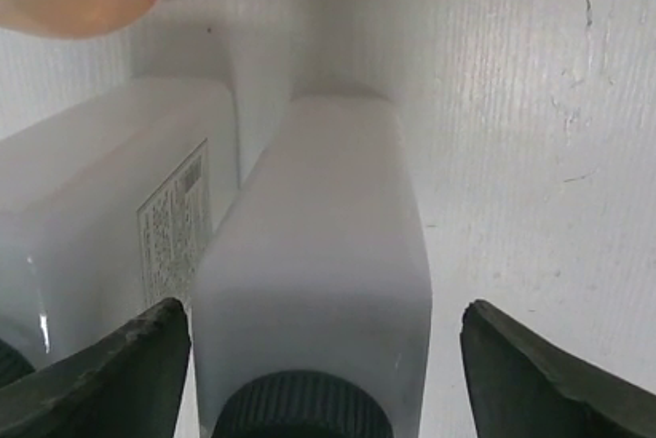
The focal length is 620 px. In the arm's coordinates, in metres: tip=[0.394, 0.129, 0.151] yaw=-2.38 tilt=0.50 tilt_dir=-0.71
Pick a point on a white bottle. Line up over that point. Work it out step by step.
White bottle: at (313, 286)
Going straight down, the gripper lands at: (325, 309)
Gap right in the image ≈ 0.001 m
Gap up in the image ≈ 0.021 m
Image right, in the arm's axes = (cos(yaw), sin(yaw)) = (cos(-2.38), sin(-2.38)) = (-0.724, -0.690)
Image up, in the arm's axes = (-sin(yaw), cos(yaw)) = (0.690, -0.724)
Move = gap right × image right + gap up × image up = 0.001 × (-0.724, -0.690) + 0.021 × (0.690, -0.724) = (0.014, -0.016) m
Target = tip + move = (0.394, 0.129) + (0.014, -0.016) = (0.408, 0.113) m
Length of the move = √(0.014² + (-0.016)²) = 0.021 m
Already lined up (within 0.02 m)? 0.021 ≥ 0.02, so no
